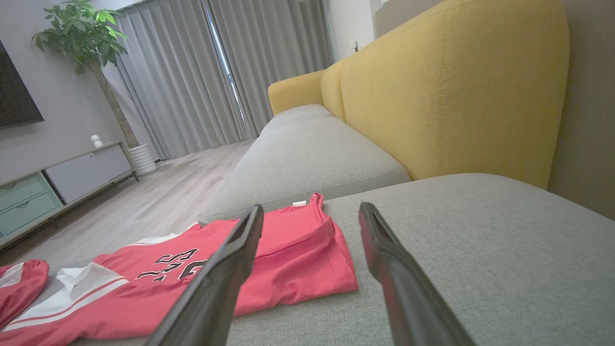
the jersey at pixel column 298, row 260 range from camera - 10 in
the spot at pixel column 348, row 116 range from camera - 56 in
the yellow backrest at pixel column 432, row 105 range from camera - 20 in
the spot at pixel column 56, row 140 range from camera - 87 in
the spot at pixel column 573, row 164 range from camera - 20 in
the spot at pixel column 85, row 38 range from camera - 92 in
